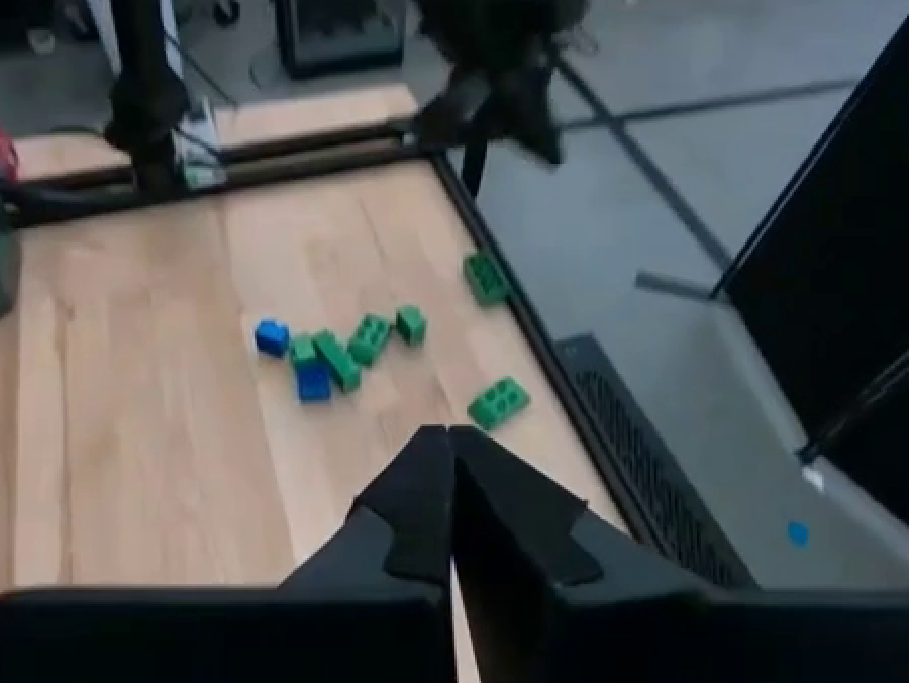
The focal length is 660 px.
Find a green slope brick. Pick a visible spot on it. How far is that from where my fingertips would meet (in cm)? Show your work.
Where the fingertips would meet: pixel (458, 451), depth ≈ 10.9 cm
Green slope brick: pixel (370, 340), depth ≈ 70.7 cm
Ahead = object depth - fingertip depth = 70.7 - 10.9 = 59.8 cm
Right of the fingertips ≈ -3.6 cm
Down from the fingertips ≈ -1.8 cm
Straight-line distance = sqrt(ahead^2 + right^2 + down^2) = sqrt(59.8^2 + (-3.6)^2 + (-1.8)^2) = 59.9 cm
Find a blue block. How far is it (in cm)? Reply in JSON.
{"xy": [271, 332], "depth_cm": 69.3}
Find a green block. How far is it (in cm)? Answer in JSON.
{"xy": [491, 289], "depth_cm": 76.3}
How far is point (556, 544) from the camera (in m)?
0.067
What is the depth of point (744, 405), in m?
1.724
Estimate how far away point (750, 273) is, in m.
1.813
